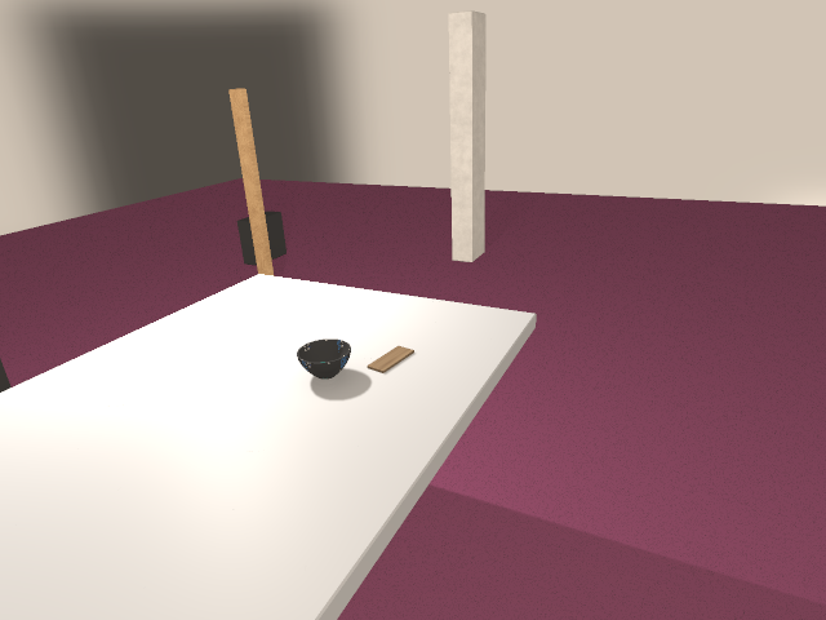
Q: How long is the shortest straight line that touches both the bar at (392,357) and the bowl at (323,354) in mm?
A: 33 millimetres
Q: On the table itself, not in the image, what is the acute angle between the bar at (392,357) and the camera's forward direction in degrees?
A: 37 degrees
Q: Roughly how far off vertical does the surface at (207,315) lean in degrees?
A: 90 degrees
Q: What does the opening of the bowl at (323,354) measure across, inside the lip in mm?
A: 75 millimetres
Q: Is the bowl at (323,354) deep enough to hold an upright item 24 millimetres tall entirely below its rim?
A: yes
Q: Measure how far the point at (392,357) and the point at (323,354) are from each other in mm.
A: 109 millimetres
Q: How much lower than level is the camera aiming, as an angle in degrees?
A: 23 degrees
